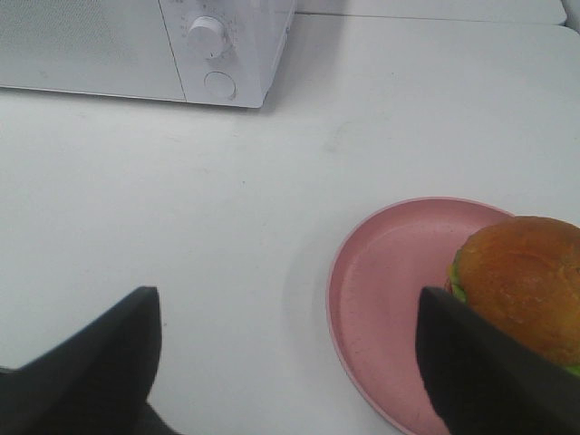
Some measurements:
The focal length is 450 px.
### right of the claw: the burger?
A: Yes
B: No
A

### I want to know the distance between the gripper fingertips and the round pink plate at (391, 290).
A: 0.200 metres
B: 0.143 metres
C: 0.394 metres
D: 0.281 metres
D

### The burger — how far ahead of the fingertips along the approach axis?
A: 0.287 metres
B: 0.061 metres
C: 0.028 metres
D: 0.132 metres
D

